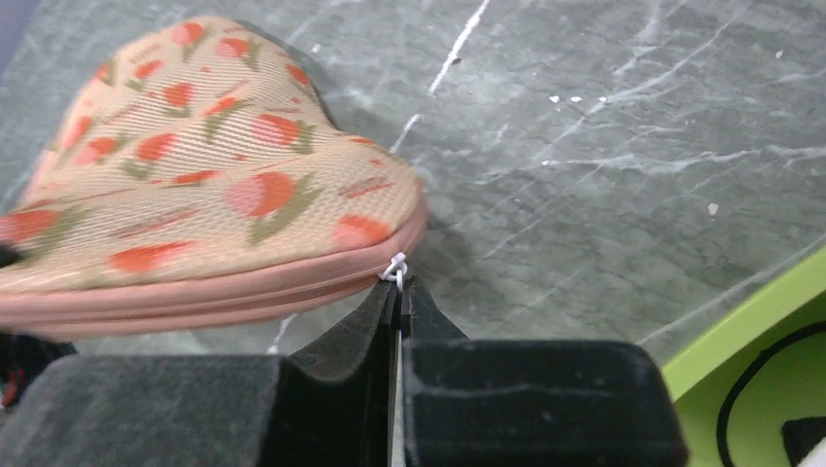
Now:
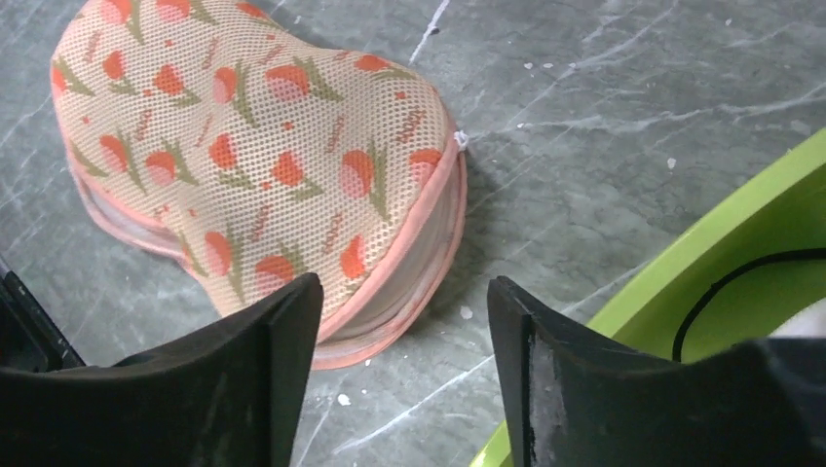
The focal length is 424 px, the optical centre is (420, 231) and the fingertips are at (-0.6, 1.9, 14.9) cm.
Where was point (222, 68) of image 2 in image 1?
[229, 98]
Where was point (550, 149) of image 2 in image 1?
[578, 189]
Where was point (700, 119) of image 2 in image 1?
[746, 161]
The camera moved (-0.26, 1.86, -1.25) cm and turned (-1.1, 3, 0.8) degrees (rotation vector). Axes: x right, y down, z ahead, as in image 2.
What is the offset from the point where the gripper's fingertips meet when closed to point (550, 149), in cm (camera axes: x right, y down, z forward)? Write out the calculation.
Match in image 1: (578, 189)
Lens distortion: small
Without the rotation = (578, 189) rotated by (1.1, -3, -0.8) degrees = (553, 180)
Shift in y = 180 − 149 = 31 px
Pixels from centre = 180 − 231 = -51 px
Depth = (focal length × move down − pixels from centre × move ahead) ÷ shift = (424 × 1.86 − (-51) × (-1.25)) ÷ 31 = (788.64 − 63.75) ÷ 31 = 724.89 ÷ 31 = 23.4 cm
Right of the camera = (x − centre x) × depth ÷ focal length = (550 − 420) × 23.4 ÷ 424 = 7.2 cm
Down from the camera = (y − centre y) × depth ÷ focal length = (149 − 231) × 23.4 ÷ 424 = -4.5 cm
Offset = (right, down, depth) − fingertips = (7.2, -4.5, 23.4) − (-0.6, 1.9, 14.9) = (7.8, -6.4, 8.5) cm
Between the fingers? no
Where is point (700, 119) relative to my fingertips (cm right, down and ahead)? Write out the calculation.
Match in image 1: (746, 161)
Lens distortion: small
Without the rotation = (746, 161) rotated by (1.1, -3, -0.8) degrees = (712, 151)
Shift in y = 151 − 119 = 32 px
Pixels from centre = 151 − 231 = -80 px
Depth = (focal length × move down − pixels from centre × move ahead) ÷ shift = (424 × 1.86 − (-80) × (-1.25)) ÷ 32 = (788.64 − 100) ÷ 32 = 688.64 ÷ 32 = 21.5 cm
Right of the camera ≈ 14.4 cm
Down from the camera ≈ -5.8 cm
Offset = (right, down, depth) − fingertips = (14.4, -5.8, 21.5) − (-0.6, 1.9, 14.9) = (15.0, -7.7, 6.6) cm
Between the fingers? no
